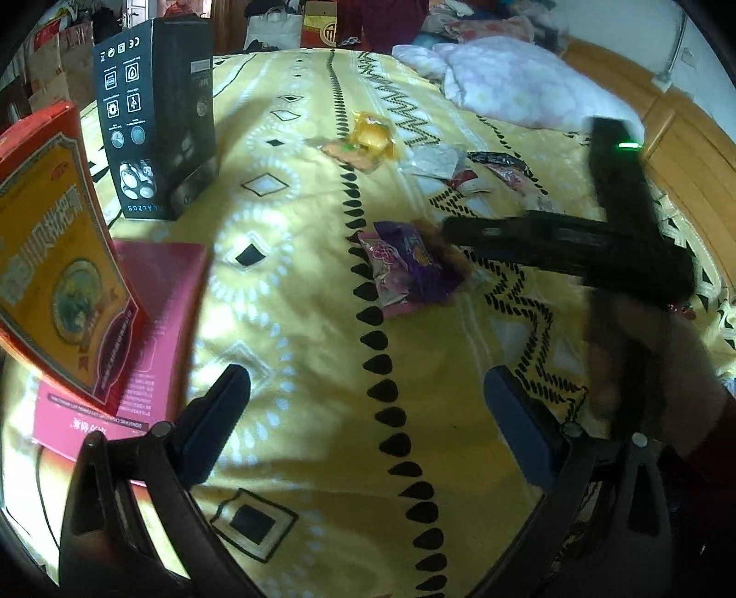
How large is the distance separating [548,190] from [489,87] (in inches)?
14.31

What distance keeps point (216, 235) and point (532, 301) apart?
283 millimetres

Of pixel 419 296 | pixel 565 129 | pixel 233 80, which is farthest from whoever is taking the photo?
pixel 565 129

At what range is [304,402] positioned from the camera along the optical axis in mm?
151

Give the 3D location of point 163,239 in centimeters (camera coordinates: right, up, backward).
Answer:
(-17.2, 4.6, -19.5)

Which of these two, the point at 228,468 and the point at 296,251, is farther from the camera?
the point at 296,251

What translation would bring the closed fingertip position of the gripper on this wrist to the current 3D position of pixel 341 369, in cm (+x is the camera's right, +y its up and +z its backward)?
(-1.3, -1.2, -3.7)

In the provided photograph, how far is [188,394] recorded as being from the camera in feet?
0.453

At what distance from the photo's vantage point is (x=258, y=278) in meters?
0.194

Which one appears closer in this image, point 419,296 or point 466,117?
point 419,296

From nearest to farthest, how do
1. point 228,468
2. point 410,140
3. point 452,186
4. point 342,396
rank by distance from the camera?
1. point 228,468
2. point 342,396
3. point 452,186
4. point 410,140

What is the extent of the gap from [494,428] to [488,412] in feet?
0.038

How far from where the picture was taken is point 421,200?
288 millimetres

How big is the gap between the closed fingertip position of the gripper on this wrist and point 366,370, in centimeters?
4.2

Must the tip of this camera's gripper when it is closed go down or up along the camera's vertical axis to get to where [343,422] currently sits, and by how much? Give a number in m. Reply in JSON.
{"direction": "down", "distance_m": 0.039}

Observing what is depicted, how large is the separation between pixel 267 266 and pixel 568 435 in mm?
203

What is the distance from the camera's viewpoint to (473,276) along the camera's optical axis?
229mm

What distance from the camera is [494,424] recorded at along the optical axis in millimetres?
152

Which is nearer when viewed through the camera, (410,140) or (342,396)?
(342,396)

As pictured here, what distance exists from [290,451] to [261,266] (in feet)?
0.428

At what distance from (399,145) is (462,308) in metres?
0.275

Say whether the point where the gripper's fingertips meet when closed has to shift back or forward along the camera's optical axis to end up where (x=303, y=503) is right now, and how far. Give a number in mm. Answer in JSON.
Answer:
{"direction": "back", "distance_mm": 19}

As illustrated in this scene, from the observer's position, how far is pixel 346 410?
15.2 centimetres

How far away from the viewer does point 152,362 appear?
0.129 metres

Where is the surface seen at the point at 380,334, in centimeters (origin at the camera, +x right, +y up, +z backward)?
(1.1, -2.8, -18.6)

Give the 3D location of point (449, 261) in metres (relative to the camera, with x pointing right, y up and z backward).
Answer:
(0.072, 0.026, -0.228)

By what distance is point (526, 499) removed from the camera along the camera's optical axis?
0.120m
